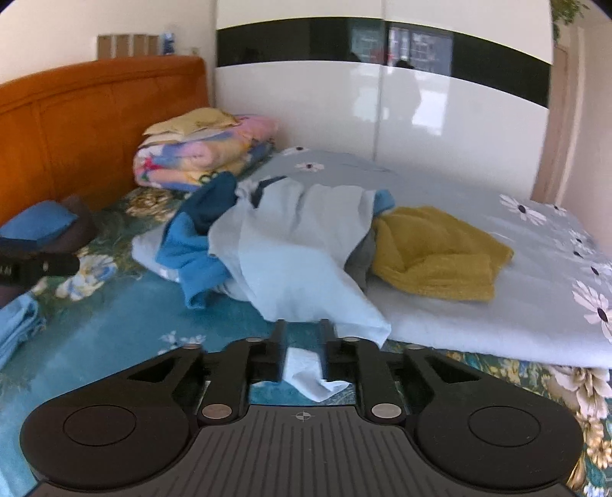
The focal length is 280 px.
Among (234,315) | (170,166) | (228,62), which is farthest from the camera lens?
(228,62)

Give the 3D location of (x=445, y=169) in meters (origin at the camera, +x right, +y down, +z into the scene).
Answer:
(0.833, -0.541, 1.462)

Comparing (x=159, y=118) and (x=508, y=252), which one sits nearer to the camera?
(x=508, y=252)

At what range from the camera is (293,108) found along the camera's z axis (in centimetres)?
156.4

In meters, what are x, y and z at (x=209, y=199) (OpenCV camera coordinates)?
(-0.236, -0.160, 0.692)

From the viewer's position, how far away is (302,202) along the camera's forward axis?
584mm

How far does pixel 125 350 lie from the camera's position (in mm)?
434

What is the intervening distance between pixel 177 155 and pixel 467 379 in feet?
3.665

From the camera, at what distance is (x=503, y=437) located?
4.1 cm

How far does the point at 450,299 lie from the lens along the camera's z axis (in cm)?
48.0

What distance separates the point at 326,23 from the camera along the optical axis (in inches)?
47.81

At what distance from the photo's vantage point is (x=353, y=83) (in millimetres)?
1379

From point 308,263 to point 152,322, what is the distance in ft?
1.075

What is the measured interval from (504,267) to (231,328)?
0.630 metres

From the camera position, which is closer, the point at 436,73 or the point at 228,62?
the point at 436,73

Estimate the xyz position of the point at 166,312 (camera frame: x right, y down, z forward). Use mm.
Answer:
(-272, 101, 523)

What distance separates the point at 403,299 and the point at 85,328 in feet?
2.094

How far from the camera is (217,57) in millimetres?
1513

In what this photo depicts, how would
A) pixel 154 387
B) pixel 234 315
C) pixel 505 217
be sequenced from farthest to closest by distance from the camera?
pixel 505 217 > pixel 234 315 > pixel 154 387

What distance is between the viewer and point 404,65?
123.6 centimetres

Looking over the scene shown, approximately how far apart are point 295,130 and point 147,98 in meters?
0.915

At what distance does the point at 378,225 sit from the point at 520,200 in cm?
99.2

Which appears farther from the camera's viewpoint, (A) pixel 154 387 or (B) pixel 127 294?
(B) pixel 127 294
